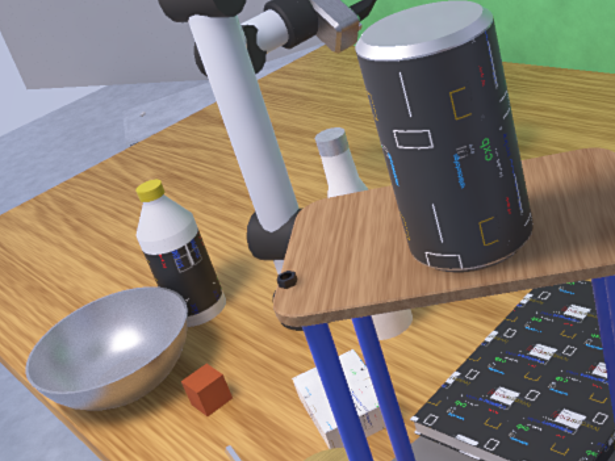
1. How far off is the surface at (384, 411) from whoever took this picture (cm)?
Approximately 61.2cm
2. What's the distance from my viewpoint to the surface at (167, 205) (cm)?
Approximately 101.3cm
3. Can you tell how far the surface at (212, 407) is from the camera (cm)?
Approximately 90.9cm
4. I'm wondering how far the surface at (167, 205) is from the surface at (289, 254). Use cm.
Approximately 53.4cm
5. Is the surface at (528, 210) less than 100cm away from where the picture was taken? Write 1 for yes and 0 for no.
1
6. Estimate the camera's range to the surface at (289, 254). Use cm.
Approximately 50.2cm
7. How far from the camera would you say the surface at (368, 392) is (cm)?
Approximately 82.5cm
